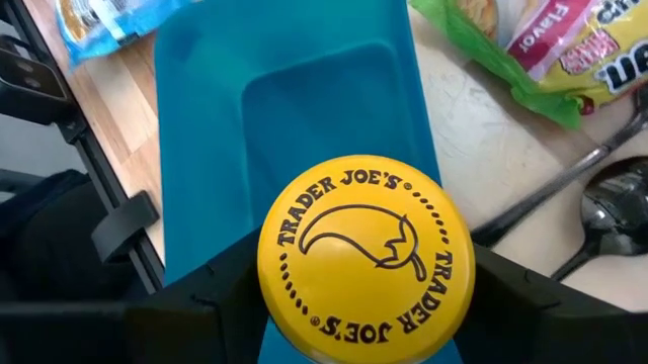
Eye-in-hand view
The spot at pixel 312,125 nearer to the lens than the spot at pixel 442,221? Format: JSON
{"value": false}
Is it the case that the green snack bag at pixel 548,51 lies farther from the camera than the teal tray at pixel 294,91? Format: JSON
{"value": false}
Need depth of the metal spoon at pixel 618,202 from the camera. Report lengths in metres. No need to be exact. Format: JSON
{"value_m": 0.16}
